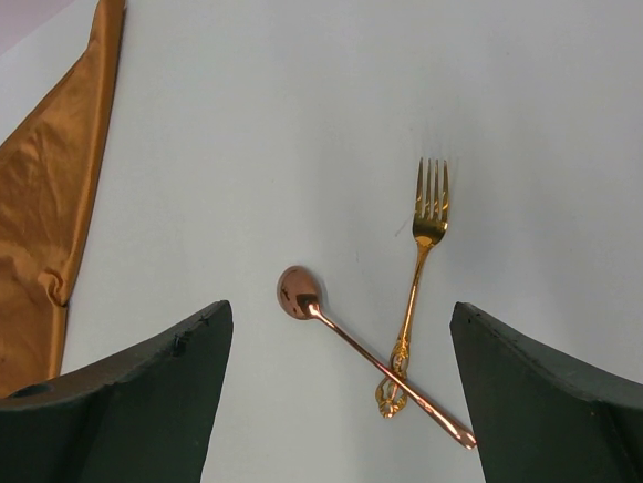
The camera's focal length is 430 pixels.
Give the lateral move that would center the gripper on the gold fork at (428, 213).
=> 66 mm to the right.
remaining TCP advance to the copper spoon at (298, 294)?
=> About 135 mm.
What distance along the pointing axis separates the jaws from the gold fork at (428, 213)?
=> About 158 mm.
Horizontally speaking, is the copper spoon at (298, 294) right of the tool tip? True or false?
=> False.
